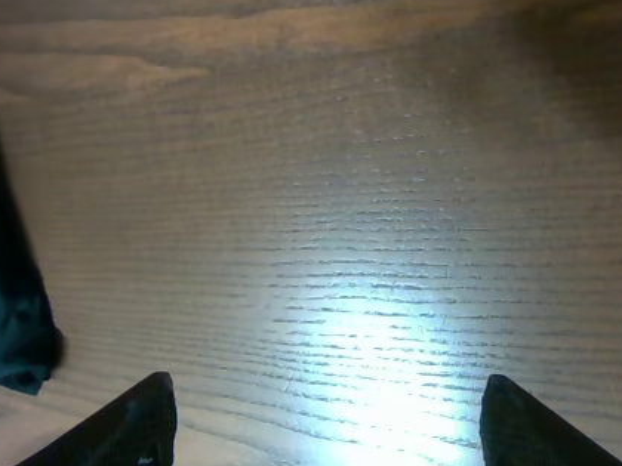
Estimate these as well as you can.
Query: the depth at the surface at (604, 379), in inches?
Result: 6.7 in.
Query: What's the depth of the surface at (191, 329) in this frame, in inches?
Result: 9.3 in.
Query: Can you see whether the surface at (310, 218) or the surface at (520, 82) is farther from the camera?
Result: The surface at (310, 218).
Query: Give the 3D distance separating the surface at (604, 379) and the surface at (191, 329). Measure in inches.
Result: 7.0 in.
